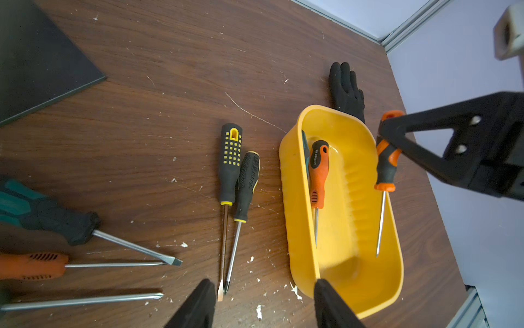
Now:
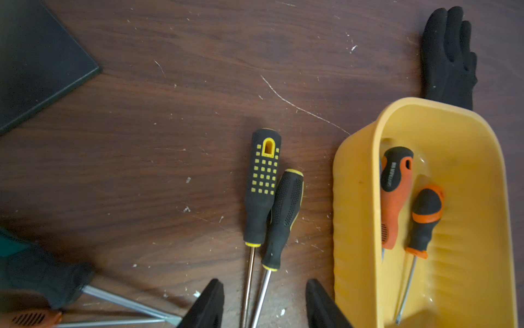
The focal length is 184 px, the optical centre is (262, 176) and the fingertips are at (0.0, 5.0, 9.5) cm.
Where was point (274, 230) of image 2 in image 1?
[241, 192]
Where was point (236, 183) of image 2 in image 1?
[211, 162]
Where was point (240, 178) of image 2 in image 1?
[213, 159]
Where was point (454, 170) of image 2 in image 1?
[355, 157]
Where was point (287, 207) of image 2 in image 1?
[250, 174]
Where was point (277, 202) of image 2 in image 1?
[242, 172]
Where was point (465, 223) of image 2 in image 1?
[365, 189]
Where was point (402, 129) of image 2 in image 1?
[321, 129]
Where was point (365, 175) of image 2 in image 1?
[296, 150]
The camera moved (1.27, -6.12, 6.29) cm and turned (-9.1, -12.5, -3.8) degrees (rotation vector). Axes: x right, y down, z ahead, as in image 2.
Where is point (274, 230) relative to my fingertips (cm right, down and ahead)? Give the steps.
In image 1: (241, 192)
Lens distortion: small
Corrected for the turn = (241, 192) rotated by (9.1, 12.5, 3.8) degrees = (281, 163)
Shift in y = 163 - 230 = -67 px
Pixels from centre = 163 - 176 = -13 px
Depth = (focal length * move down - pixels from centre * move ahead) / shift = (184 * (-6.12) - (-13) * 6.29) / (-67) = (-1126.08 - (-81.77)) / (-67) = -1044.31 / (-67) = 15.6 cm
Right of the camera: about 1.0 cm
Down from the camera: about 4.3 cm
Offset = (right, down, depth) - fingertips = (1.0, 4.3, 15.6) - (0.0, 5.0, 9.5) = (1.0, -0.7, 6.1) cm
Is that point where the fingertips would close? no
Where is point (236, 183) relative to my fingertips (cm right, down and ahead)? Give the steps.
In image 1: (211, 162)
Lens distortion: small
Corrected for the turn = (211, 162) rotated by (9.1, 12.5, 3.8) degrees = (254, 131)
Shift in y = 131 - 183 = -52 px
Pixels from centre = 131 - 176 = -45 px
Depth = (focal length * move down - pixels from centre * move ahead) / shift = (184 * (-6.12) - (-45) * 6.29) / (-52) = (-1126.08 - (-283.05)) / (-52) = -843.03 / (-52) = 16.2 cm
Right of the camera = (x - centre x) * depth / focal length = (236 - 262) * 16.2 / 184 = -2.3 cm
Down from the camera = (y - centre y) * depth / focal length = (183 - 176) * 16.2 / 184 = 0.6 cm
Offset = (right, down, depth) - fingertips = (-2.3, 0.6, 16.2) - (0.0, 5.0, 9.5) = (-2.3, -4.4, 6.7) cm
Is that point where the fingertips would close? no
